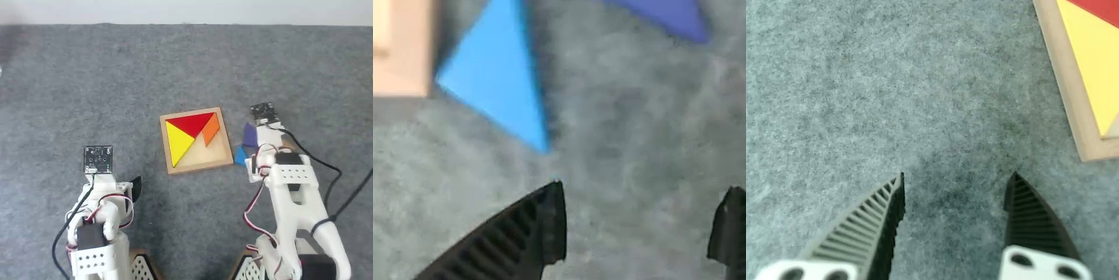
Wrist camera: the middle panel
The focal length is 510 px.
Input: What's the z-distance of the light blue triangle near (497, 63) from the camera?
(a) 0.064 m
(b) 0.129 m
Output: (b)
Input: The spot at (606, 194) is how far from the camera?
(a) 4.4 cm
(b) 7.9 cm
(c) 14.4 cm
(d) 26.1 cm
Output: (c)
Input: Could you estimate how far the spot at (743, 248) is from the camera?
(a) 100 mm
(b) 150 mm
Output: (a)
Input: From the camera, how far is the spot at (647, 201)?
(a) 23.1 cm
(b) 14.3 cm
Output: (b)
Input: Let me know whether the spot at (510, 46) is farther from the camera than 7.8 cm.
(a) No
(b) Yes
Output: (b)
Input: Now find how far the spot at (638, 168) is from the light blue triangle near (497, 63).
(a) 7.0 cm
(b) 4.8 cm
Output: (b)
